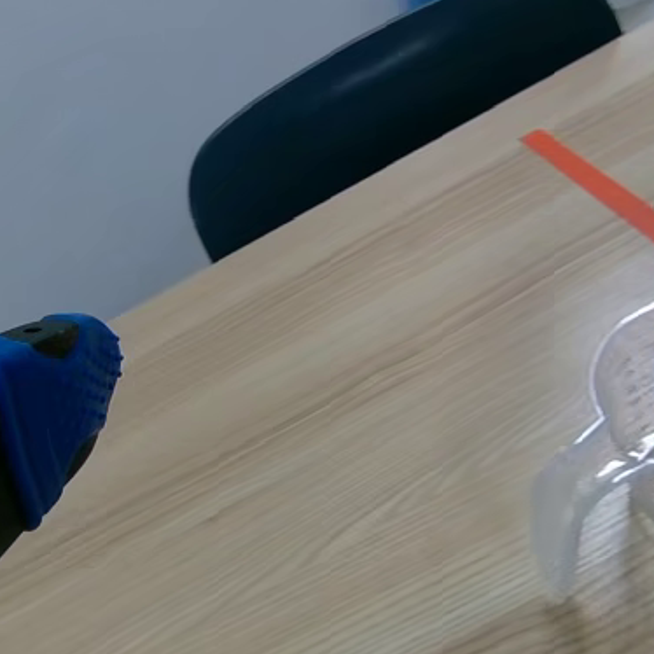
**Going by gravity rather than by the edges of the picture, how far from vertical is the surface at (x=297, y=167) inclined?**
35°

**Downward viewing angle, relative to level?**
41°

